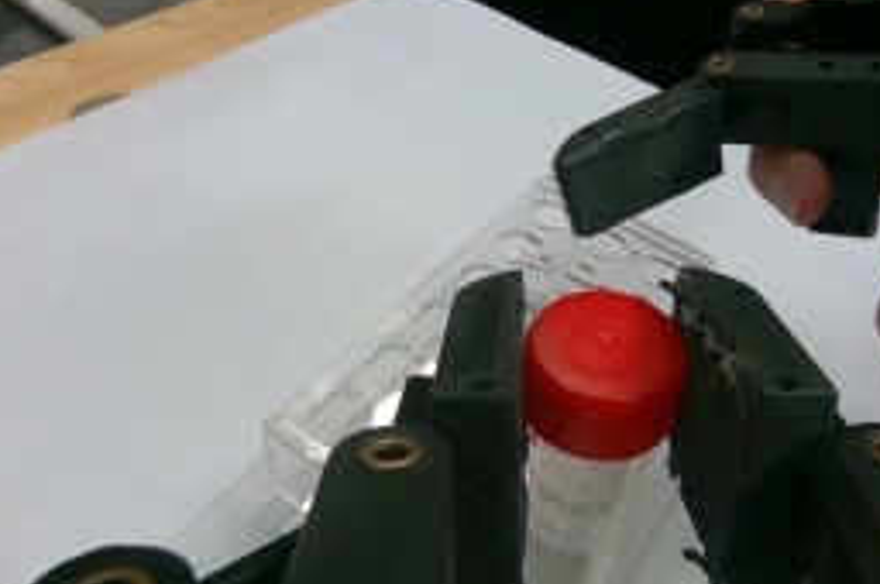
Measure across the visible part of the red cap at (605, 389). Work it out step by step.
True size ≈ 2.0 cm
Endpoints: (605, 293), (605, 458)
Apparent size = 458 - 293 = 165 px
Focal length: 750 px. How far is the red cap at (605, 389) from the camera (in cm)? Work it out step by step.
Depth = focal length * true size / apparent size = 750 * 2.0 / 165 = 9.1 cm
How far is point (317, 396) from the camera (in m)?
0.220
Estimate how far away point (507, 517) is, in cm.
7.4
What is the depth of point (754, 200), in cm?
43.6
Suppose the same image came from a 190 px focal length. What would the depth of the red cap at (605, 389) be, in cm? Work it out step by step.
Depth = focal length * true size / apparent size = 190 * 2.0 / 165 = 2.3 cm
